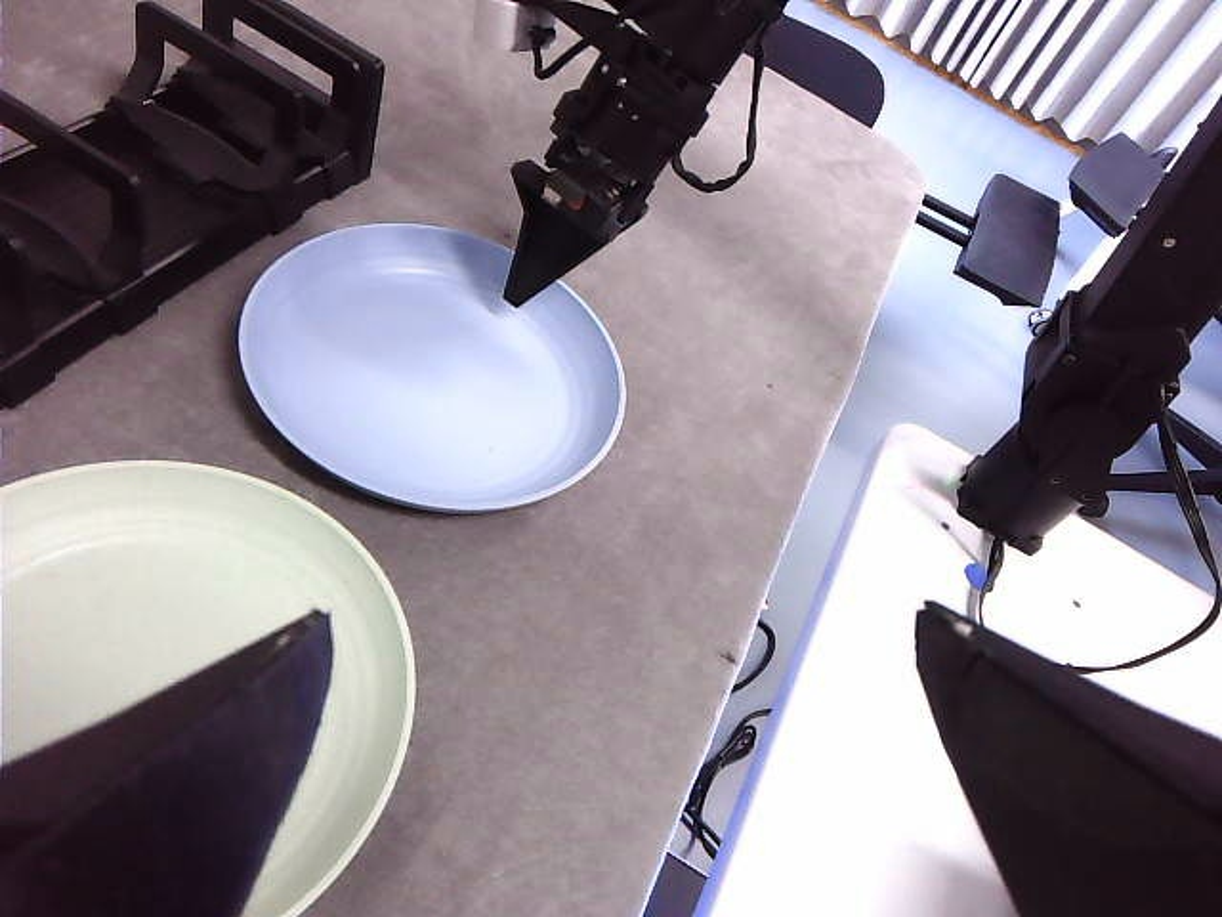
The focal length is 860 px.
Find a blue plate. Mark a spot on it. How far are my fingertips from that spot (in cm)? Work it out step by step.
Where the fingertips would meet: at (624, 634), depth ~ 13.3 cm
Blue plate: at (447, 400), depth ~ 46.6 cm
Ahead = object depth - fingertip depth = 46.6 - 13.3 = 33.3 cm
Right of the fingertips ~ -9.6 cm
Down from the fingertips ~ -5.9 cm
Total distance = sqrt(ahead**2 + right**2 + down**2) = sqrt(33.3**2 + (-9.6)**2 + (-5.9)**2) = 35.2 cm
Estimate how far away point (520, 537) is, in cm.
43.3
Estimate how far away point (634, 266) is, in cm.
59.6
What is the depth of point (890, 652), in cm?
46.9
